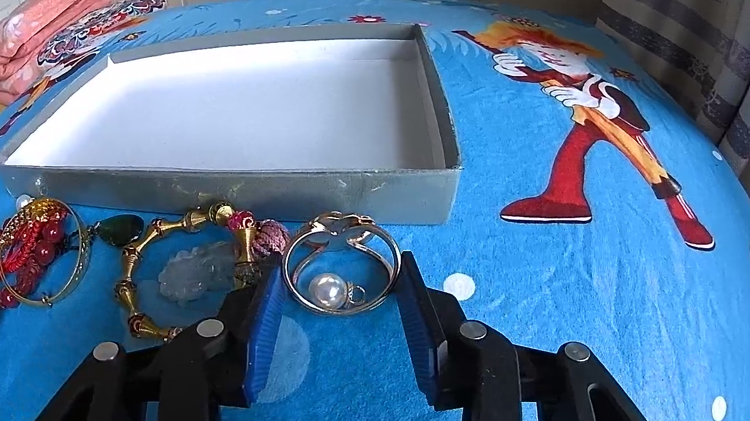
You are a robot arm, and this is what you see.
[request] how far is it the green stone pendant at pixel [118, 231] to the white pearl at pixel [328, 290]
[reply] 0.109 m
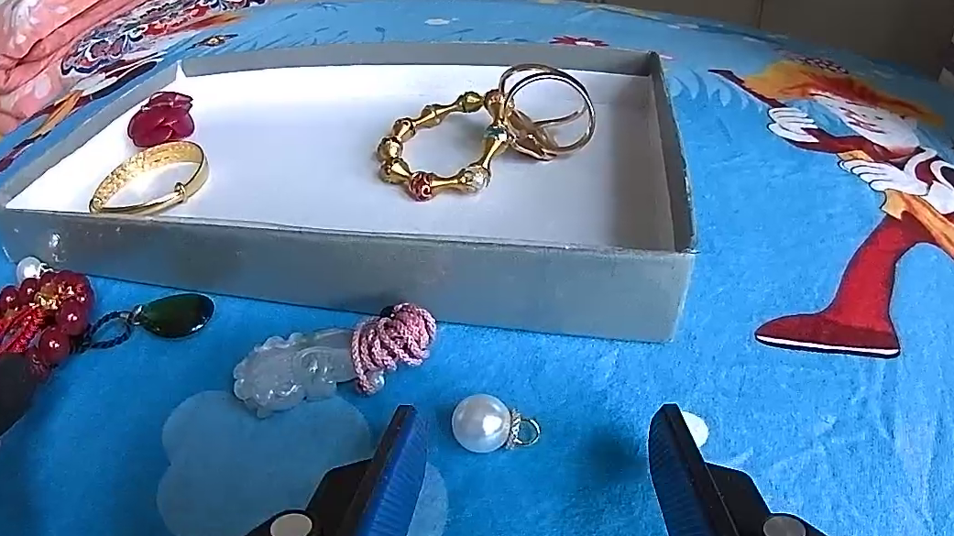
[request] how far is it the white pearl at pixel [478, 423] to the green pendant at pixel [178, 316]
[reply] 0.107 m
